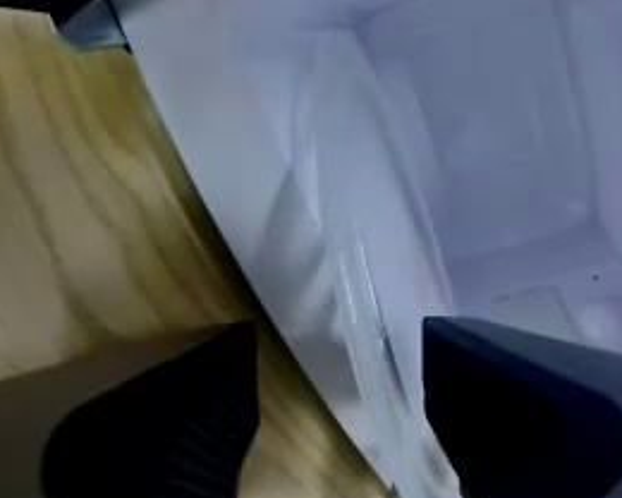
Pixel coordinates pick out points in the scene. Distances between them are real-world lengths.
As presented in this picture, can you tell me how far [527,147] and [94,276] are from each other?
0.305 m

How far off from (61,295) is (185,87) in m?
0.058

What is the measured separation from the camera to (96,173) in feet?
0.286

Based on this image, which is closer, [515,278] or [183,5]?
[183,5]

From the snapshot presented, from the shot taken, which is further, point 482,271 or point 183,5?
point 482,271

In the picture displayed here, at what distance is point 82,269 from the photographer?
0.269 ft

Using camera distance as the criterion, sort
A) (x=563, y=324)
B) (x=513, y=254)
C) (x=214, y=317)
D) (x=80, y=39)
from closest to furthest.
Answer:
(x=80, y=39)
(x=214, y=317)
(x=563, y=324)
(x=513, y=254)

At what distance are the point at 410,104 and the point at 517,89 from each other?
0.291 ft

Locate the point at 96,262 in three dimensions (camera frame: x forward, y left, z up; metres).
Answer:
(0.085, 0.053, -0.005)

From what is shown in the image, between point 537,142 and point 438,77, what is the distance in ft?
0.332

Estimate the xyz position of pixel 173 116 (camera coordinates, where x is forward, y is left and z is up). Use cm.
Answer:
(8.8, 3.7, 3.3)

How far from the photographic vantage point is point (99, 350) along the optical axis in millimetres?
99

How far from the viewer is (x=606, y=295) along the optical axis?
233mm

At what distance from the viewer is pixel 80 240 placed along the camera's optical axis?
8.2cm

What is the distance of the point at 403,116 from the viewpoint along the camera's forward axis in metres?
0.267

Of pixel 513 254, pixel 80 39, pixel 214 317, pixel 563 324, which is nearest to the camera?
pixel 80 39

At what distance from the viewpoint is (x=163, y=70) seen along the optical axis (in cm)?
8.1

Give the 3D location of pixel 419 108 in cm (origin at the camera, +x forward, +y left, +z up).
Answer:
(26.4, -8.7, 10.9)

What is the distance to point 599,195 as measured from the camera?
25.4 cm

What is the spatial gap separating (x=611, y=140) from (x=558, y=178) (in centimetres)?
5.9

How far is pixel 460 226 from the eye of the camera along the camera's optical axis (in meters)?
0.312

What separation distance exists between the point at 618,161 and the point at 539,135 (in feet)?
0.218
